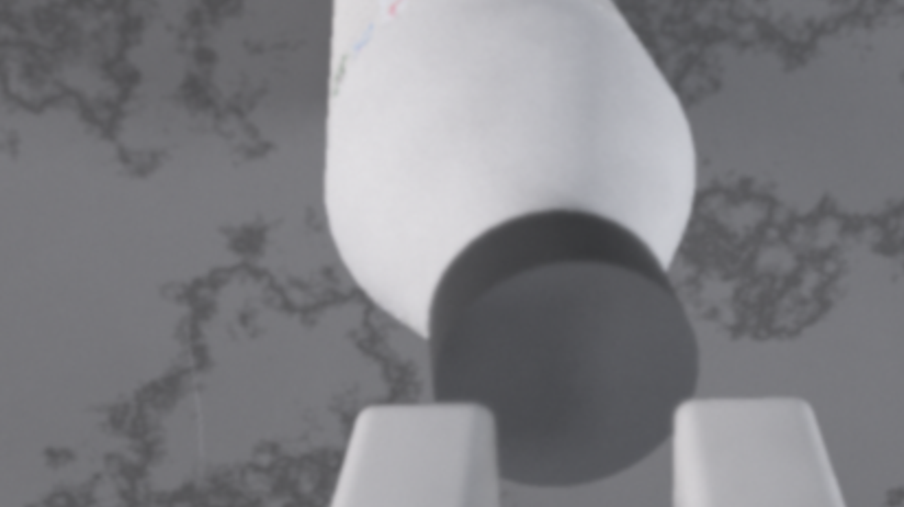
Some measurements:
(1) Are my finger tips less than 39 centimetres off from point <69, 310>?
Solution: Yes
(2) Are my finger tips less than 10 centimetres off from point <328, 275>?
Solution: No
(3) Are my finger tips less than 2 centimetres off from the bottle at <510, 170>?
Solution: No
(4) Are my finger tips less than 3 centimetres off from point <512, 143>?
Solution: No
